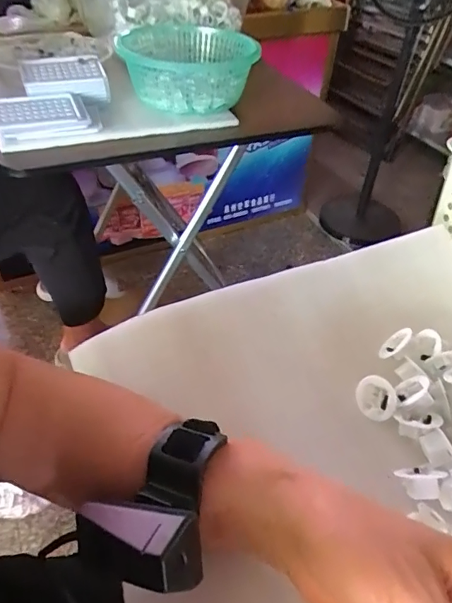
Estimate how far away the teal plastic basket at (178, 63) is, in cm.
81.8
